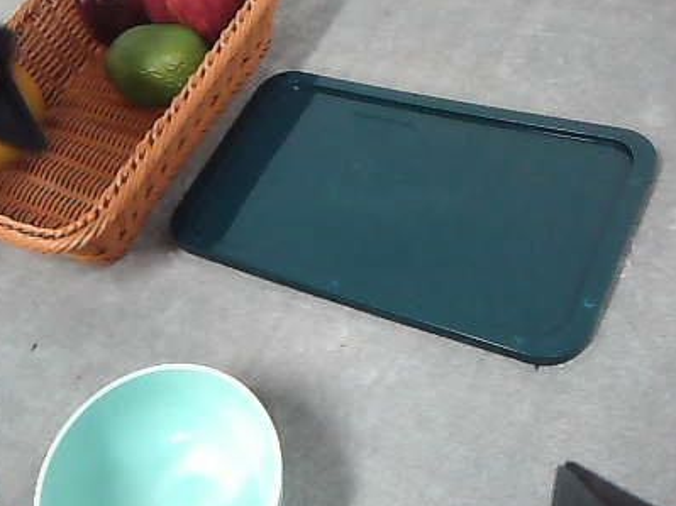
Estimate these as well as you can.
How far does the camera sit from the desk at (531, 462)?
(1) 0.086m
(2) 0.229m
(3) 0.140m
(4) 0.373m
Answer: 4
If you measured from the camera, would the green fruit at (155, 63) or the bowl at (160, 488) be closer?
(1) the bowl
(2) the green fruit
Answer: 1
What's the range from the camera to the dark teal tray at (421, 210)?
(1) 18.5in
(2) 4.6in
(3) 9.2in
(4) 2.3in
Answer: 1
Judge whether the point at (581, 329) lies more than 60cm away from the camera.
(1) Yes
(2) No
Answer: 2
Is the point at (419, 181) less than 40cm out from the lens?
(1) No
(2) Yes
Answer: 1
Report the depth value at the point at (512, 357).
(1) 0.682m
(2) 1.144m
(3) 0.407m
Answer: 3
